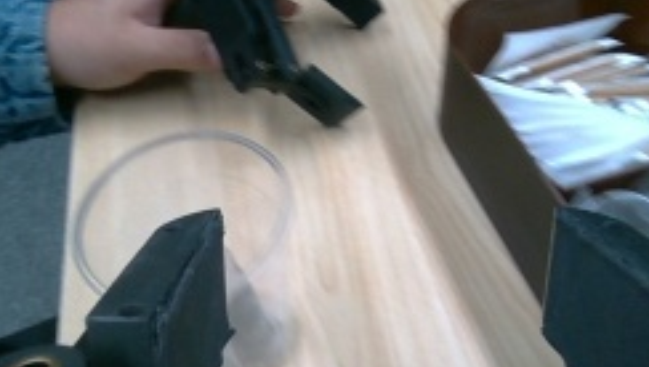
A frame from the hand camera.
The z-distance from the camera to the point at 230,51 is 29.8cm.
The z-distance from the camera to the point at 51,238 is 113.1cm.
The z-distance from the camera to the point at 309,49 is 38.8cm.
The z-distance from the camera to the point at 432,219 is 29.1cm.
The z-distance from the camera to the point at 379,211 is 29.7cm.
